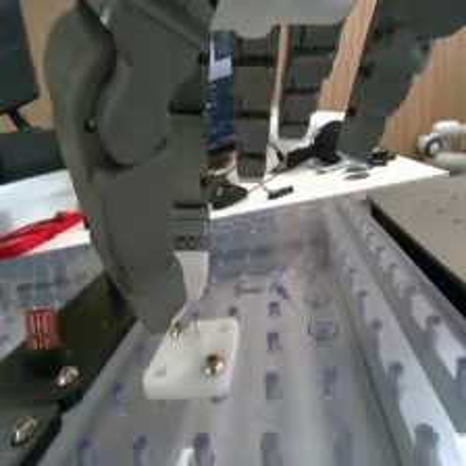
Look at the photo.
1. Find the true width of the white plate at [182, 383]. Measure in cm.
4.1 centimeters
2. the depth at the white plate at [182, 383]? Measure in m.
0.121 meters
